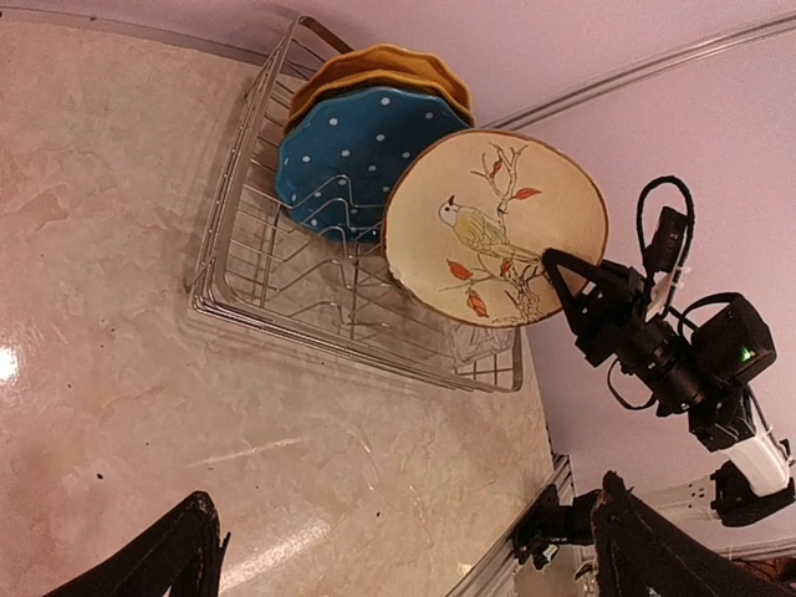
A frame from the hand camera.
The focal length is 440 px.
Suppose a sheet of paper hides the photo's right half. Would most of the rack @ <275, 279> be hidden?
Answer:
no
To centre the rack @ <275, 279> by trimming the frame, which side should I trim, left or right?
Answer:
right
